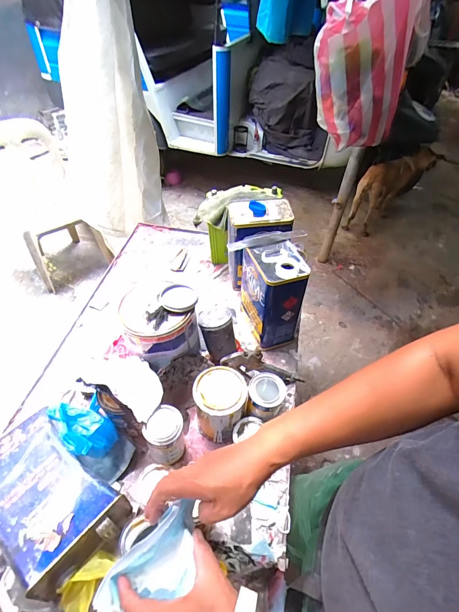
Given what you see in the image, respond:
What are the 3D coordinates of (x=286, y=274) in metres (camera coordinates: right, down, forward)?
(0.124, -0.068, 0.722)

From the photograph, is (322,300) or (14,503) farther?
(322,300)

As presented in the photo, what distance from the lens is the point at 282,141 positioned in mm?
2526

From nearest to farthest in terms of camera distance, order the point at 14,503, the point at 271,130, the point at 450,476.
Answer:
the point at 450,476
the point at 14,503
the point at 271,130

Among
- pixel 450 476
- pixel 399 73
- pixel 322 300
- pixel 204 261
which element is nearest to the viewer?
pixel 450 476

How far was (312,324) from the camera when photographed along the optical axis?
189.3 cm

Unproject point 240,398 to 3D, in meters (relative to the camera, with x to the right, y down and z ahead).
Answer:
(0.021, 0.180, 0.644)

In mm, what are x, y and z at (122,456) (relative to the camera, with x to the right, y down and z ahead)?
(-218, 308, 679)

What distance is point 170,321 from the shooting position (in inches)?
26.17

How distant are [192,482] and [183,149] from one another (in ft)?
8.052

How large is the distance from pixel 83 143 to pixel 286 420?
4.753ft

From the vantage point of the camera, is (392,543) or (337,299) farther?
(337,299)

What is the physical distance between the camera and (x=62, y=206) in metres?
1.648

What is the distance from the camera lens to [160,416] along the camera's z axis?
618mm

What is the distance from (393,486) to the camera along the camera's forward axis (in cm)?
30.5

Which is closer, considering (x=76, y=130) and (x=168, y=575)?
(x=168, y=575)

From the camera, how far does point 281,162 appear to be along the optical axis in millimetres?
2490

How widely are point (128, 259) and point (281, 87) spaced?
1.934 meters

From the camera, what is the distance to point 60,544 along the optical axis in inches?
19.40

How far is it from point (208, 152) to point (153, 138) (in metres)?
1.248

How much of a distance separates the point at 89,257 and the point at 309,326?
1494mm

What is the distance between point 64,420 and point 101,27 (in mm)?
1151

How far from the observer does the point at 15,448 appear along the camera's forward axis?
58.6 centimetres
